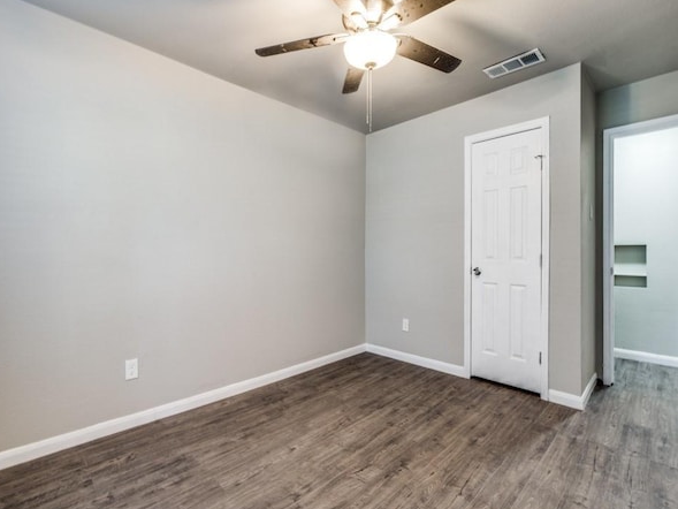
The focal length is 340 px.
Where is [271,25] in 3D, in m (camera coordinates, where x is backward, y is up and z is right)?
(-2.05, 1.39, -0.41)

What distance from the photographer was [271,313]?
3118 millimetres

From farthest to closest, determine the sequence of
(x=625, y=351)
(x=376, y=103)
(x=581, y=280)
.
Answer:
(x=625, y=351)
(x=376, y=103)
(x=581, y=280)

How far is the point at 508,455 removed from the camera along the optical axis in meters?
2.03

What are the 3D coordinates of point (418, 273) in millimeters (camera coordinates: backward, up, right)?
(-3591, -197, 835)

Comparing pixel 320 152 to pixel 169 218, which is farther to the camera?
pixel 320 152

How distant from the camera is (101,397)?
86.7 inches

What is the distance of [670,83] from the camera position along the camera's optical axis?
104 inches

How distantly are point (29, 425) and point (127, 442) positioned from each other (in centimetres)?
53

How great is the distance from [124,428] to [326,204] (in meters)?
2.50

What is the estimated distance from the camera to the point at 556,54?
238 centimetres

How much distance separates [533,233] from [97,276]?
321 centimetres

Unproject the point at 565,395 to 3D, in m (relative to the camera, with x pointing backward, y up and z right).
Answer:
(-2.63, -1.07, 1.73)

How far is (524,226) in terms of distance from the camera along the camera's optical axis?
284cm

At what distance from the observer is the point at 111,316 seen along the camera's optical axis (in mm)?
2220

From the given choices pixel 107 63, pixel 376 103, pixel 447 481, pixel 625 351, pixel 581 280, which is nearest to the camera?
pixel 447 481

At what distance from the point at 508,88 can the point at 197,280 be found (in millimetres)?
3012

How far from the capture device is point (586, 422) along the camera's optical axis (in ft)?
7.88

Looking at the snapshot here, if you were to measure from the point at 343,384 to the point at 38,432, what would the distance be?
211 cm

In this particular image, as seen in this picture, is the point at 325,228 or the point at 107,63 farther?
the point at 325,228

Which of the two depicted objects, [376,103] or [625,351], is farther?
[625,351]

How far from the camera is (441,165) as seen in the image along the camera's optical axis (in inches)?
133

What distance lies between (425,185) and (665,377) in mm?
2853
